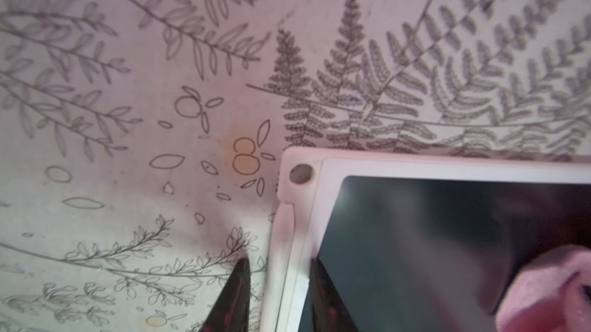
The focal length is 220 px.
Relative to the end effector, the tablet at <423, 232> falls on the right.
